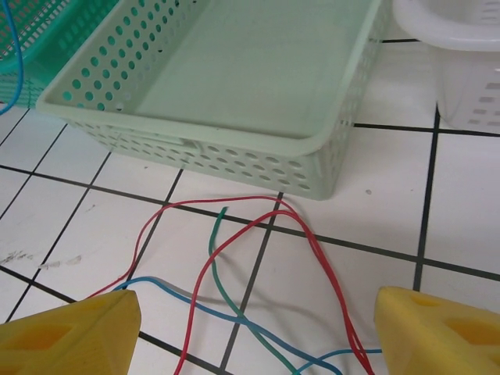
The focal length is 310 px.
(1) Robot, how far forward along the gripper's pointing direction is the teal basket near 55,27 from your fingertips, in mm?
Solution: 237 mm
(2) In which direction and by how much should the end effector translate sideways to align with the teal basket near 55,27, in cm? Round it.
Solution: 17 cm to the left
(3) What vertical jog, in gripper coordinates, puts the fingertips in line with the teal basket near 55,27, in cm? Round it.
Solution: 8 cm up
